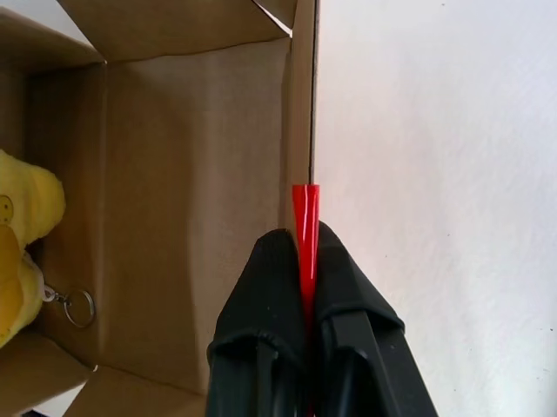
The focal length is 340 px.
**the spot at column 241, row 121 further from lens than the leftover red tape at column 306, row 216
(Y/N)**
Y

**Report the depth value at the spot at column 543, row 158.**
About 0.181 m

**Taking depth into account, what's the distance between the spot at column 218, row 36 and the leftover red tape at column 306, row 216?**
About 0.137 m

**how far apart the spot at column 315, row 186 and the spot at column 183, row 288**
About 0.139 m

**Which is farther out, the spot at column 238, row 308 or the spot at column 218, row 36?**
The spot at column 218, row 36

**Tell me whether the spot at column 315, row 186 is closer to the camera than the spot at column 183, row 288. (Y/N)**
Y

